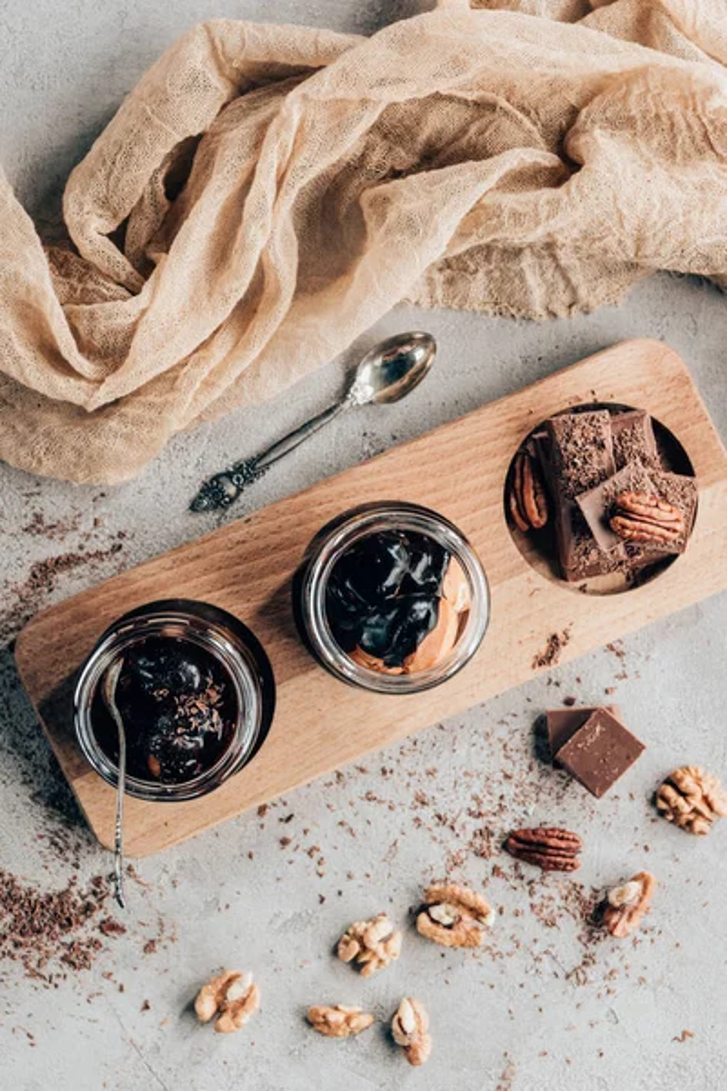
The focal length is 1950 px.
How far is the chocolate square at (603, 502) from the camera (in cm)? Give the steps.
Edge pixels: (588, 529), (654, 487)
True size parallel to the image plane ≈ 3.0 cm
Apparent size = √((654 − 588)² + (529 − 487)²) = 78 px
Distance = focal length × true size / apparent size = 1950 × 3.0 / 78 = 75.0 cm
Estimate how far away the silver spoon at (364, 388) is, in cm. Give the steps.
Edge pixels: (212, 512), (432, 337)
True size parallel to the image plane ≈ 11.4 cm
Apparent size = √((432 − 212)² + (512 − 337)²) = 281 px
Distance = focal length × true size / apparent size = 1950 × 11.4 / 281 = 79.1 cm
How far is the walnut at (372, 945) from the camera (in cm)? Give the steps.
Edge pixels: (340, 961), (391, 919)
True size parallel to the image plane ≈ 2.7 cm
Apparent size = √((391 − 340)² + (961 − 919)²) = 66 px
Distance = focal length × true size / apparent size = 1950 × 2.7 / 66 = 79.8 cm
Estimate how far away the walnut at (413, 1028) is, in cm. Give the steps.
Edge pixels: (405, 998), (415, 1066)
True size parallel to the image plane ≈ 2.9 cm
Apparent size = √((415 − 405)² + (1066 − 998)²) = 69 px
Distance = focal length × true size / apparent size = 1950 × 2.9 / 69 = 82.0 cm
